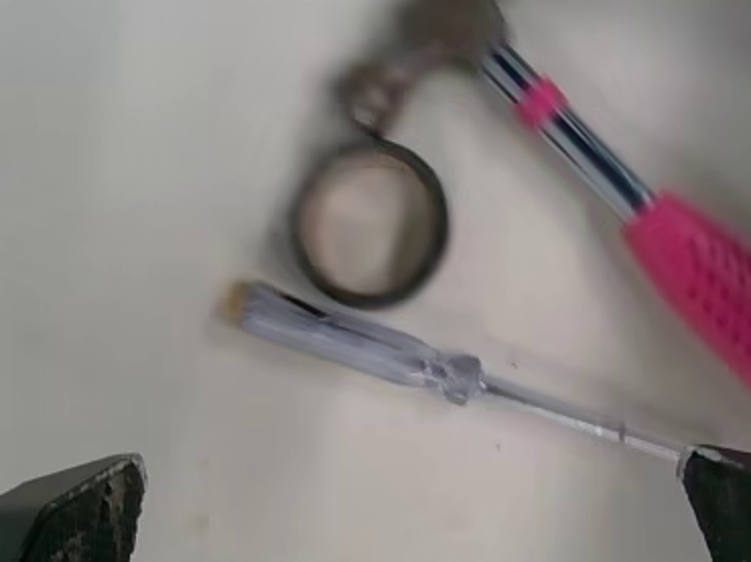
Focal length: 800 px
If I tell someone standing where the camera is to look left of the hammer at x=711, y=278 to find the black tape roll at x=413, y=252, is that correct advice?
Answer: yes
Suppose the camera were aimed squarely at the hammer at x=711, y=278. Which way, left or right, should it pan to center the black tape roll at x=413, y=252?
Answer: left
